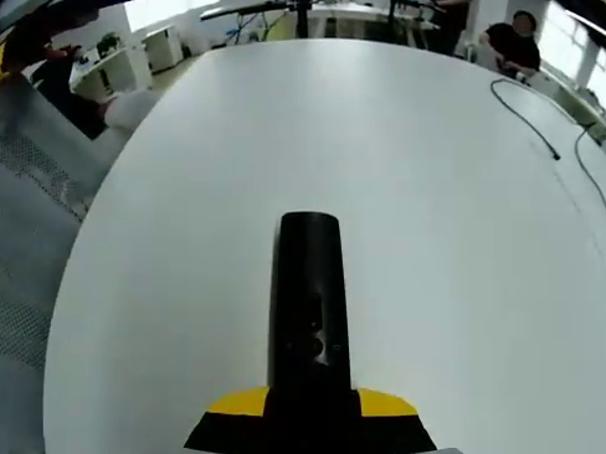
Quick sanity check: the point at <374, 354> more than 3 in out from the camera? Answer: yep
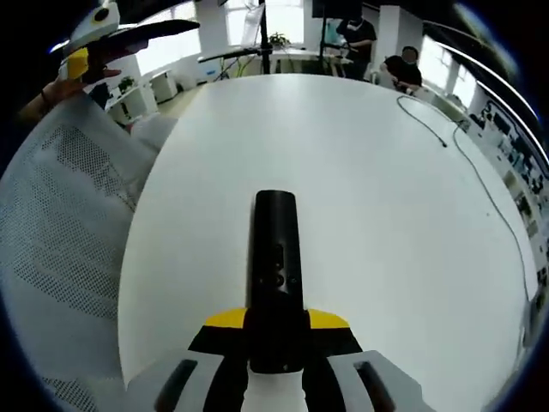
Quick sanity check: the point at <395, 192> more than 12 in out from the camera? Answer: nope
